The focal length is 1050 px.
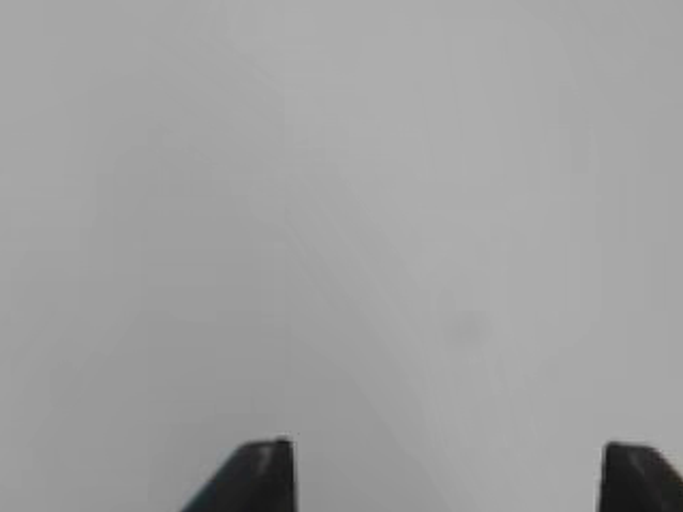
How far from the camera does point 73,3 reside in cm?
48.3

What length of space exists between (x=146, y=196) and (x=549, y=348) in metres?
0.176

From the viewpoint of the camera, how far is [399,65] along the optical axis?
44.3cm

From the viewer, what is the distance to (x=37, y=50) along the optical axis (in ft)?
1.564

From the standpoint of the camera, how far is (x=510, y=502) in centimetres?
37.2

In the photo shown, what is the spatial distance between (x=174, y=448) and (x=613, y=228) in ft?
0.610

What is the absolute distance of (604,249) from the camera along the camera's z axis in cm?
39.8

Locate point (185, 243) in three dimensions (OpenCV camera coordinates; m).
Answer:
(-0.063, -0.005, 0.430)

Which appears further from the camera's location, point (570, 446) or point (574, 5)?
point (574, 5)

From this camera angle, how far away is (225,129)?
446 mm

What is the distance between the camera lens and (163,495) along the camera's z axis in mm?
394

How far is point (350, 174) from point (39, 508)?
6.77 inches

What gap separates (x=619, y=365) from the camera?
1.251ft

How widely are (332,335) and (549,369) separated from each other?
0.273 feet

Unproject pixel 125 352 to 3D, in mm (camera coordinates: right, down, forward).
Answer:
(-83, 37, 417)

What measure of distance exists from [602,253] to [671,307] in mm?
33

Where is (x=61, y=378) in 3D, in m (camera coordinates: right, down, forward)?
(-0.107, 0.047, 0.418)

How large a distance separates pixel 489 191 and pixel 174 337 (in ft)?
0.446

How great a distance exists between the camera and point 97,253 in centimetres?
43.5

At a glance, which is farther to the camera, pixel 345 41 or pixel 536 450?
pixel 345 41
